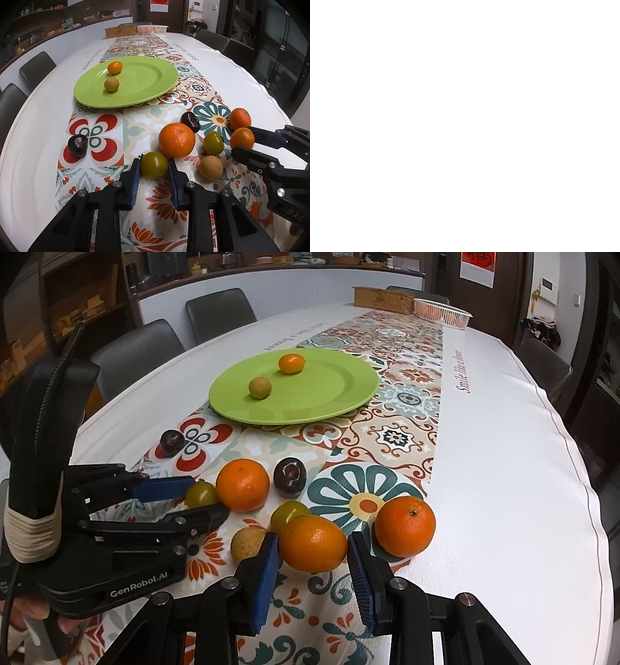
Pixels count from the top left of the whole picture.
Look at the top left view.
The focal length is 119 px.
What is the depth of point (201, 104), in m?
0.19
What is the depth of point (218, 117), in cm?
17.6
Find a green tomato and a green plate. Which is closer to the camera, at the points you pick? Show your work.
Green tomato: at (154, 165), depth ≈ 10.9 cm
Green plate: at (155, 81), depth ≈ 21.8 cm
Depths: 10.9 < 21.8
Closer: green tomato
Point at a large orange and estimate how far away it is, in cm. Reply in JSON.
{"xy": [177, 139], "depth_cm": 11.3}
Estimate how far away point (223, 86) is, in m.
0.24
